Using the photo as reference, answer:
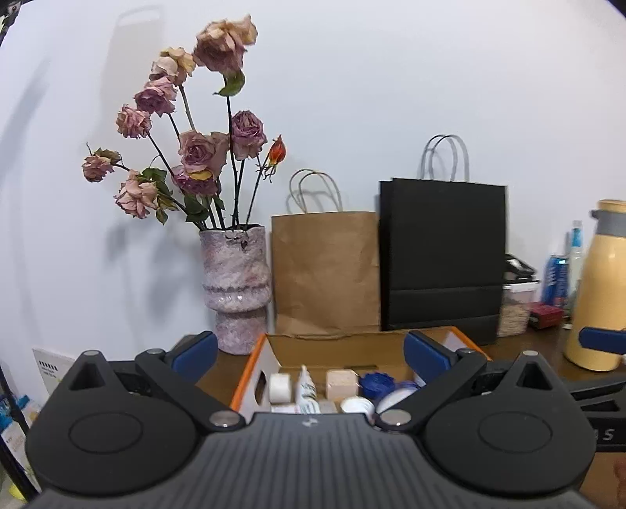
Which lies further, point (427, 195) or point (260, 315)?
point (260, 315)

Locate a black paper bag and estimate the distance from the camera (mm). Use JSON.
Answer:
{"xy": [442, 266], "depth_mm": 496}

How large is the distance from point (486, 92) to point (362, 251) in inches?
20.37

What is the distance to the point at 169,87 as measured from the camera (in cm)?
32.1

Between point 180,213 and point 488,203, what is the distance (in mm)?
640

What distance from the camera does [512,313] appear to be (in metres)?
0.519

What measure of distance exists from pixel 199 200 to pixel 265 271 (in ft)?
0.580

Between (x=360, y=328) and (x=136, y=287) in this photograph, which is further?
(x=136, y=287)

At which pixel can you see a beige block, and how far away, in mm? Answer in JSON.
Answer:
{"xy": [341, 384], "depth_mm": 376}

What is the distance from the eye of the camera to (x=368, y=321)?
0.540 meters

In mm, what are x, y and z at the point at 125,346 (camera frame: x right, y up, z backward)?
(-511, -233, -662)

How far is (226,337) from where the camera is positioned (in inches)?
20.73

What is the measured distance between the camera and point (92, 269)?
0.626 metres

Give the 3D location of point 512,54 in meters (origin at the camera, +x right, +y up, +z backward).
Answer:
(0.557, 0.574, -0.505)

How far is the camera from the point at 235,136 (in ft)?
1.252

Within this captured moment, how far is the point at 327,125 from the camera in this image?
1.841ft

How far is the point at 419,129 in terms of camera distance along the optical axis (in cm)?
55.7

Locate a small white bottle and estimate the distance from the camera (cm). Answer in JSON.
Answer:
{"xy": [306, 388], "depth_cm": 36.7}

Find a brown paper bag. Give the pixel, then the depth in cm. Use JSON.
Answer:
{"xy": [325, 270], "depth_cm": 54.6}

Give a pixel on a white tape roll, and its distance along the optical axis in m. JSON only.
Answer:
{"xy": [281, 386], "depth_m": 0.359}

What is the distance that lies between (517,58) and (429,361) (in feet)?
2.926

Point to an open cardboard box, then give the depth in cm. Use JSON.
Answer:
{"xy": [344, 345], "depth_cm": 46.5}

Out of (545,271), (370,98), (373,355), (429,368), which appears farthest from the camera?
(545,271)
